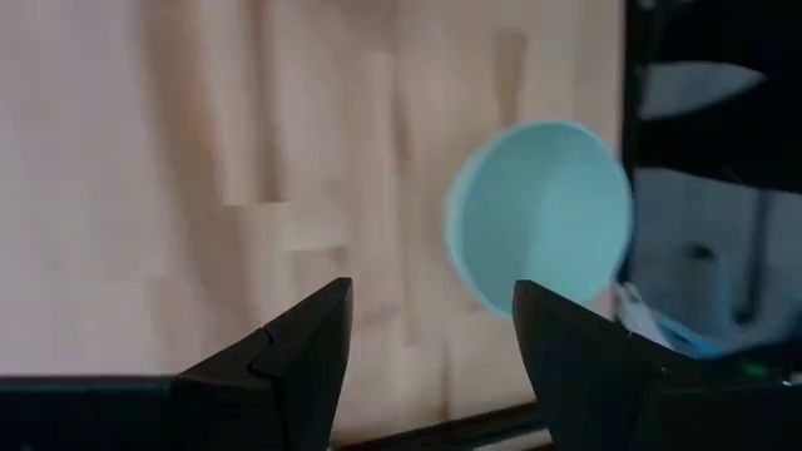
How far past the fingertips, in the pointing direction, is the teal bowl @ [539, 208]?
Something like 260 millimetres.
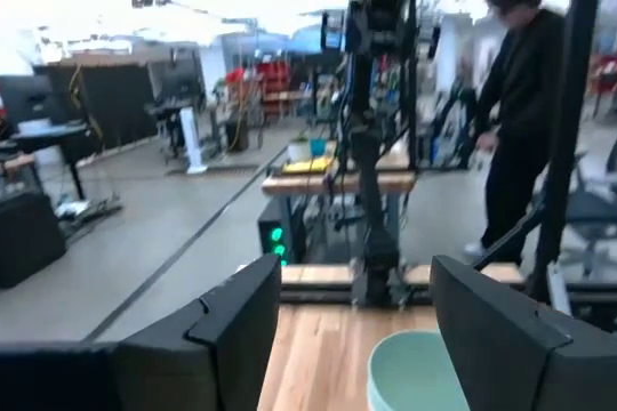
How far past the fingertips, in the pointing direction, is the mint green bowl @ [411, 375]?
Something like 263 millimetres.
